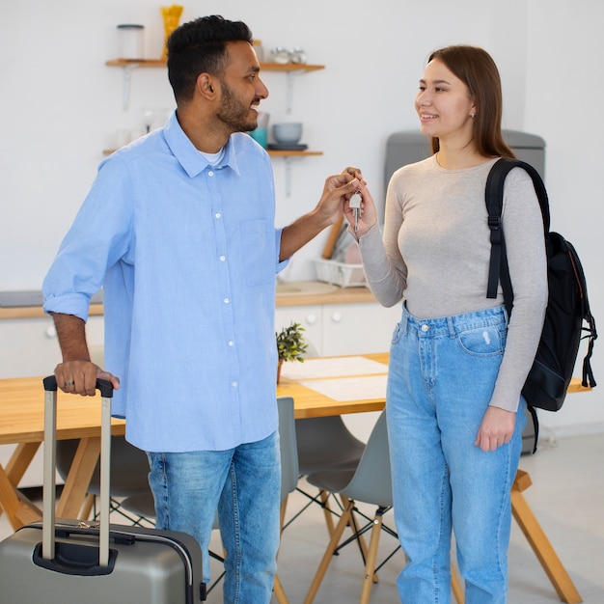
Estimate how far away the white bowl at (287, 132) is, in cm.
487.9
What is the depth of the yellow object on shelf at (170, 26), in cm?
457.8
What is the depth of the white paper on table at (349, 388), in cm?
316.8
